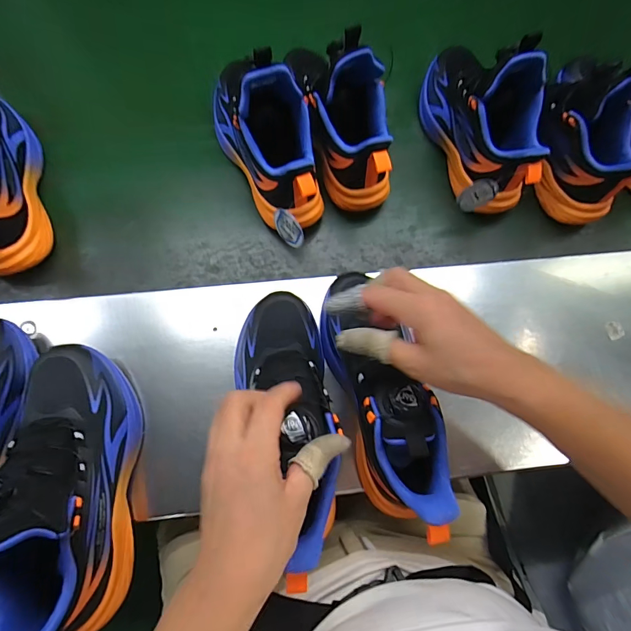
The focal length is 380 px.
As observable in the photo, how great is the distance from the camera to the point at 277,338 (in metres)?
0.380

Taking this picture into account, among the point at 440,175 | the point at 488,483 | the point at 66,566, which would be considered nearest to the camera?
the point at 66,566

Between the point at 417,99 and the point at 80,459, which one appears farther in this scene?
the point at 417,99

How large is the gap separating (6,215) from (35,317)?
1.960 feet

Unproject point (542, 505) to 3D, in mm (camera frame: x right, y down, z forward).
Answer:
(528, 441, 892)

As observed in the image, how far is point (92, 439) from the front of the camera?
1.100ft

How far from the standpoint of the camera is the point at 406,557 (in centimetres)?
34.9

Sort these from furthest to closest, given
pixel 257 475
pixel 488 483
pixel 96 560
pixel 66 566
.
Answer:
pixel 488 483 → pixel 96 560 → pixel 66 566 → pixel 257 475

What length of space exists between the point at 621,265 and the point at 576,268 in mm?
57

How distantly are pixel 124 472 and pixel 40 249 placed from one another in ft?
0.891

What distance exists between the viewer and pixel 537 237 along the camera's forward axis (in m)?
0.525

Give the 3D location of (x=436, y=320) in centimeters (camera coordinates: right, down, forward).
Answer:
(8.3, 0.3, 26.4)

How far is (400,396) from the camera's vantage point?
0.308 meters

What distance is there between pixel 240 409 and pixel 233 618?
113mm

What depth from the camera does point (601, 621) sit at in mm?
716

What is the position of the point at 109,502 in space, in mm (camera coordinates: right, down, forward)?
(-181, 165, 337)

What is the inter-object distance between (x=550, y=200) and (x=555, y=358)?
0.207m

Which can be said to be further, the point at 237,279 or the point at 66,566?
the point at 237,279

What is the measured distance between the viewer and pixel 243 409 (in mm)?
262

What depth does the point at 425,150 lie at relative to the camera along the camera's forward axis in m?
0.536

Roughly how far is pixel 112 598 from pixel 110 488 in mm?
90

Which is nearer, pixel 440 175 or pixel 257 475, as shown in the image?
pixel 257 475

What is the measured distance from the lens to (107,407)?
361 millimetres
